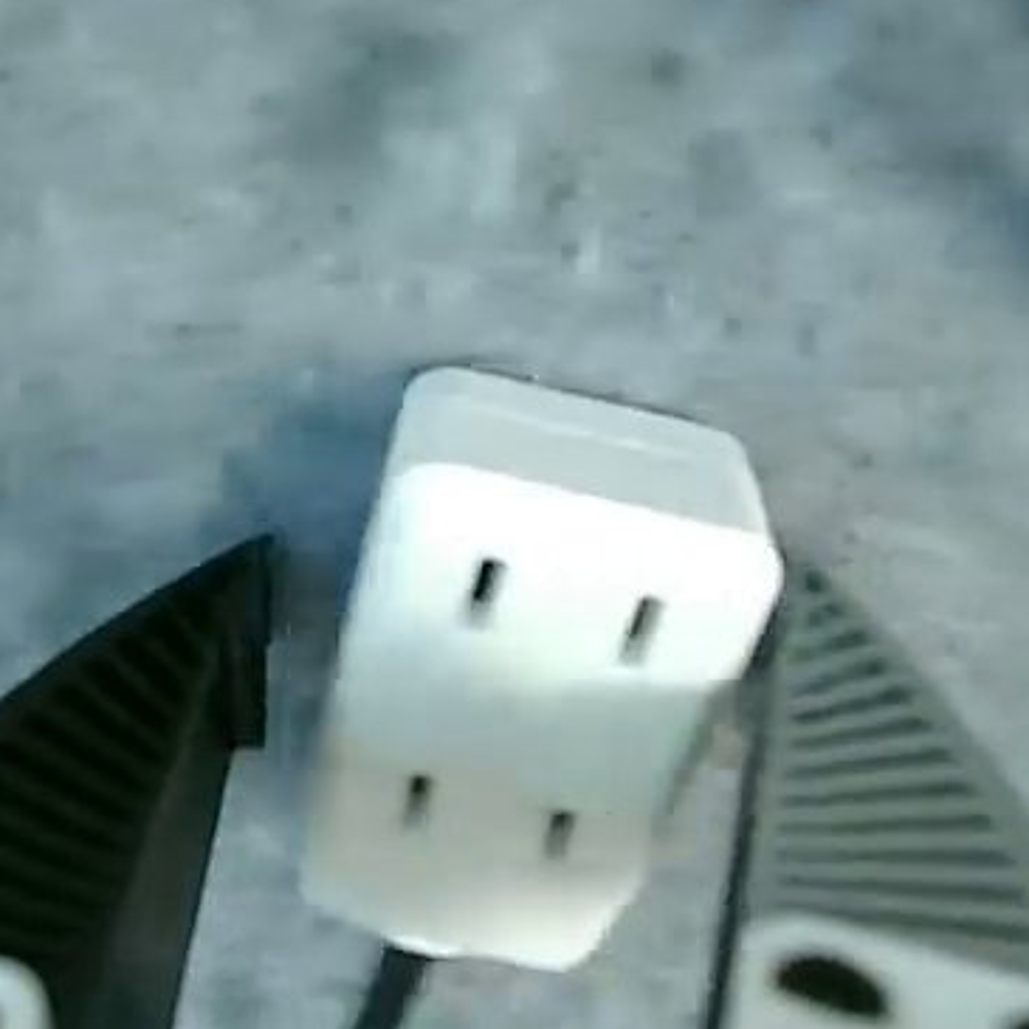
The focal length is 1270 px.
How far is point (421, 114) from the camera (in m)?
0.124
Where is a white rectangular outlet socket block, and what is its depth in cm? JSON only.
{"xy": [570, 562], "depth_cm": 12.1}
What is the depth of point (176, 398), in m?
0.137
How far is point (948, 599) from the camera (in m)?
0.145
